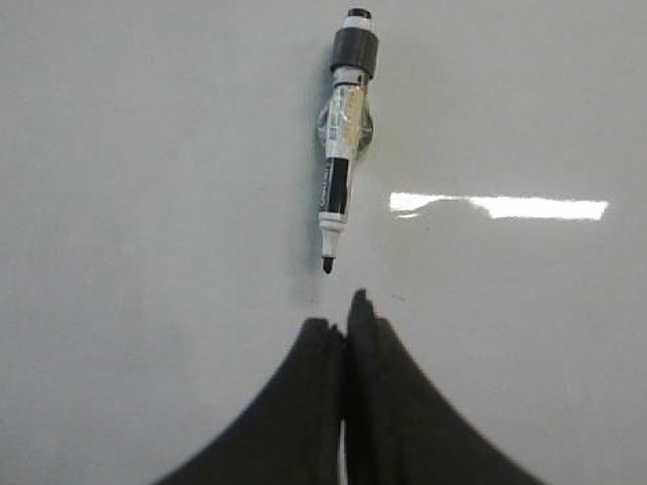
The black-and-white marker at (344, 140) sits 33.2 centimetres from the camera.
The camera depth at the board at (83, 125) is 36.3 centimetres.
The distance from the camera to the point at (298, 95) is 36.0 centimetres.
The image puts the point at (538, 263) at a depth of 35.3 centimetres.
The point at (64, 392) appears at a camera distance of 36.0 centimetres.
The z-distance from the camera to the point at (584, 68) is 35.5 centimetres.
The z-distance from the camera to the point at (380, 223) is 35.7 centimetres.
